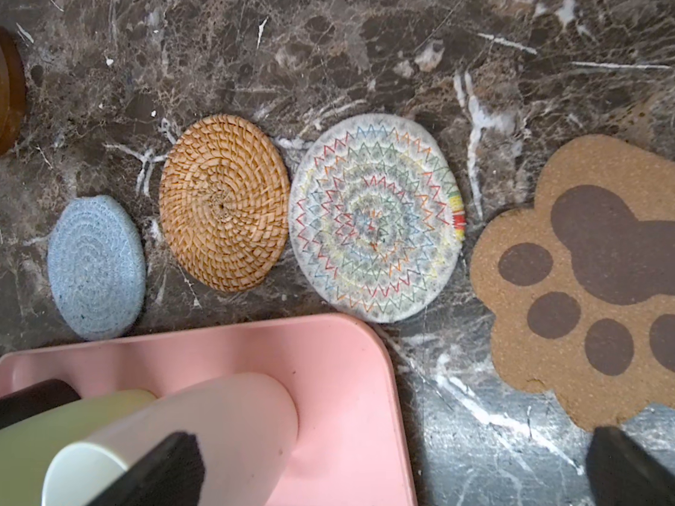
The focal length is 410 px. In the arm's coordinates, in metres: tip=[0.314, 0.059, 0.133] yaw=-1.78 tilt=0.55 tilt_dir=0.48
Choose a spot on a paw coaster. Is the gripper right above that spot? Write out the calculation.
Paw coaster: pixel (606, 275)
Going straight down, the gripper lands at: (483, 314)
Gap right in the image ≈ 0.056 m
Gap up in the image ≈ 0.024 m
Image right, in the arm's axes = (cos(yaw), sin(yaw)) = (cos(-1.78), sin(-1.78)) = (-0.208, -0.978)
Image up, in the arm's axes = (-sin(yaw), cos(yaw)) = (0.978, -0.208)
Move = gap right × image right + gap up × image up = 0.056 × (-0.208, -0.978) + 0.024 × (0.978, -0.208) = (0.012, -0.060) m
Target = tip + move = (0.314, 0.059) + (0.012, -0.060) = (0.326, -0.001) m
Length of the move = √(0.012² + (-0.060)²) = 0.061 m
Lined up (within 0.02 m)? 0.061 ≥ 0.02, so no
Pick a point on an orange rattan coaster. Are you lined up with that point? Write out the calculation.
Orange rattan coaster: pixel (224, 172)
Going straight down, the gripper lands at: (483, 314)
Gap right in the image ≈ -0.163 m
Gap up in the image ≈ 0.072 m
Image right, in the arm's axes = (cos(yaw), sin(yaw)) = (cos(-1.78), sin(-1.78)) = (-0.208, -0.978)
Image up, in the arm's axes = (-sin(yaw), cos(yaw)) = (0.978, -0.208)
Move = gap right × image right + gap up × image up = -0.163 × (-0.208, -0.978) + 0.072 × (0.978, -0.208) = (0.104, 0.144) m
Target = tip + move = (0.314, 0.059) + (0.104, 0.144) = (0.418, 0.203) m
Length of the move = √(0.104² + 0.144²) = 0.178 m
Lined up (within 0.02 m)? 0.178 ≥ 0.02, so no
